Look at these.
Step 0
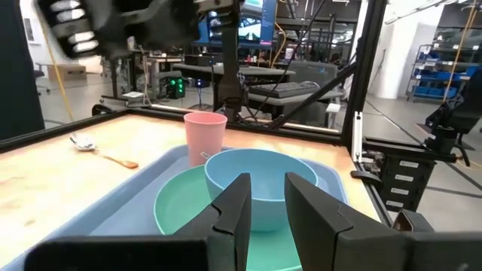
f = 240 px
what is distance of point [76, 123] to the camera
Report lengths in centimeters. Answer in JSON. {"answer_cm": 65.9}
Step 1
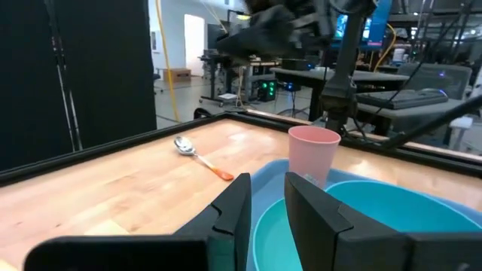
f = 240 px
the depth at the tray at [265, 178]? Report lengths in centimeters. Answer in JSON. {"answer_cm": 44.5}
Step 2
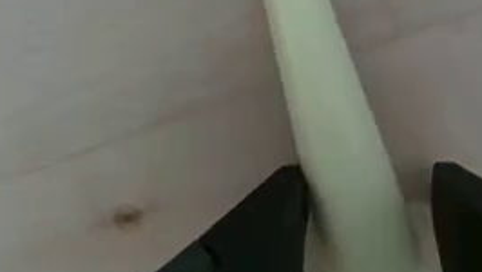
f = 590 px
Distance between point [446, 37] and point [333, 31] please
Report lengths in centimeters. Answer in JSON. {"answer_cm": 1.9}
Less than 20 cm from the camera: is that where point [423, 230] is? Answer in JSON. {"answer": true}
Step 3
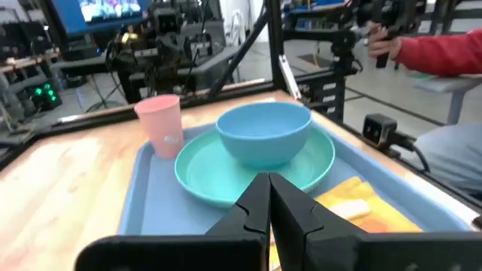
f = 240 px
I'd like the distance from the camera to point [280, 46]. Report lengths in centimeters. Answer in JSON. {"answer_cm": 75.4}
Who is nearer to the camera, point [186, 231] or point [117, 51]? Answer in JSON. {"answer": "point [186, 231]"}
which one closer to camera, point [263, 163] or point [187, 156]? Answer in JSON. {"answer": "point [263, 163]"}
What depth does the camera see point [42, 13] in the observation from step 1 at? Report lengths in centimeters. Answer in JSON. {"answer_cm": 177.5}
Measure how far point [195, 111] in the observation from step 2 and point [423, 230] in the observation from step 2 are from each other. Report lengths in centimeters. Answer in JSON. {"answer_cm": 4.2}
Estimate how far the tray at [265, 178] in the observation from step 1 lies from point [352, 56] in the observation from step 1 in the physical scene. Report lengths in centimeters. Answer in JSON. {"answer_cm": 40.3}
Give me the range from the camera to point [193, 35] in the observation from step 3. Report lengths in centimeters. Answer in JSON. {"answer_cm": 57.7}
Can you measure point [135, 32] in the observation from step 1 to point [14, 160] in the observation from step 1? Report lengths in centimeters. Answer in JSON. {"answer_cm": 151.7}
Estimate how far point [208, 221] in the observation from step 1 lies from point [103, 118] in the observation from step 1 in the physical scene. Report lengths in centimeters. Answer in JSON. {"answer_cm": 265.2}
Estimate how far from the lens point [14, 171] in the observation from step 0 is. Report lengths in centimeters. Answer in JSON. {"answer_cm": 43.0}
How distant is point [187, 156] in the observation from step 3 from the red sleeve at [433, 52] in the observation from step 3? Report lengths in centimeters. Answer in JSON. {"answer_cm": 75.5}
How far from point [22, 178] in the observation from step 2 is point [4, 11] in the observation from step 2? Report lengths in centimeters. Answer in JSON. {"answer_cm": 2.7}
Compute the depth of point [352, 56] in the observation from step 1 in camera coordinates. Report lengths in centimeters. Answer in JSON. {"answer_cm": 61.2}
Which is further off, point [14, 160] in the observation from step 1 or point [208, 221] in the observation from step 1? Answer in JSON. {"answer": "point [14, 160] in the observation from step 1"}
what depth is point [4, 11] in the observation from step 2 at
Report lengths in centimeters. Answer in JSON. {"answer_cm": 9.4}
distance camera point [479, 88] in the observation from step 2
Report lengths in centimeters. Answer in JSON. {"answer_cm": 9.3}
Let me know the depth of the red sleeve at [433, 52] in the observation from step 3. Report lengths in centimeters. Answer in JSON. {"answer_cm": 69.5}
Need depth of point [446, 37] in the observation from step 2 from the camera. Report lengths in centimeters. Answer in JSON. {"answer_cm": 9.1}
